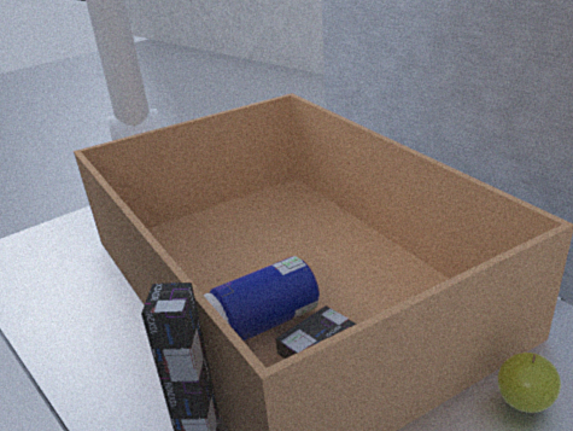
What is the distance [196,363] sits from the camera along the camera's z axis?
0.567 m

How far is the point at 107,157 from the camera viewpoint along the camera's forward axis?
0.959 m

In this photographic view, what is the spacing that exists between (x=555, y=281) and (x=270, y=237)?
466mm

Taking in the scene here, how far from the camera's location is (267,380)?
0.482 m

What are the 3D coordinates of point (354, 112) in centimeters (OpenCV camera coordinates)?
(15.8, -23.8, 139.3)

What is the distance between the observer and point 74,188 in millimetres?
2794

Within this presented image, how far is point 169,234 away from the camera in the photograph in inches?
40.21

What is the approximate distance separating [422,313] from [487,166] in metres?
0.666

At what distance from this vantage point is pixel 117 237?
85.2 centimetres

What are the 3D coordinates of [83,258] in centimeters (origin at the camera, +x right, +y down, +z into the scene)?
(-33.4, 7.2, 98.0)

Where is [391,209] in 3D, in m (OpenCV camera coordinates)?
(0.166, -0.009, 0.926)

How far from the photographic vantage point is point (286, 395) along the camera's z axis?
1.648ft

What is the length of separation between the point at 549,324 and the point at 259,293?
36.4 cm

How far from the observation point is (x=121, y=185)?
988mm

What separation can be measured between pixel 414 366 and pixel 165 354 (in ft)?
0.820

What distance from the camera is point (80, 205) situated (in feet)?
8.664
